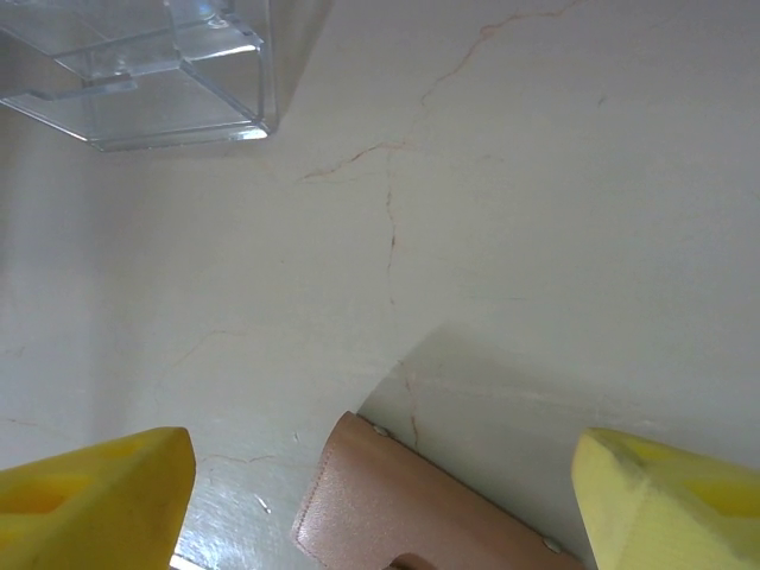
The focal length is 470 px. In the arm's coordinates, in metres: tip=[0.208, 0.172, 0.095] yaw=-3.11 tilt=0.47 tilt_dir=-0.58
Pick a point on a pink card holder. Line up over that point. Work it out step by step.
Pink card holder: pixel (416, 523)
Going straight down, the gripper lands at: (472, 336)
Offset right in the picture ≈ -0.015 m
Offset up in the picture ≈ -0.071 m
Picture right, in the arm's axes = (cos(yaw), sin(yaw)) = (cos(-3.11), sin(-3.11)) = (-1.000, -0.032)
Picture up, in the arm's axes = (-sin(yaw), cos(yaw)) = (0.032, -1.000)
Move = offset right × picture right + offset up × picture up = -0.015 × (-1.000, -0.032) + (-0.071) × (0.032, -1.000) = (0.013, 0.071) m
New position = tip + move = (0.208, 0.172) + (0.013, 0.071) = (0.221, 0.243) m
Distance to move = √(0.013² + 0.071²) = 0.072 m
Lined up to begin with (within 0.02 m)? 0.072 ≥ 0.02, so no
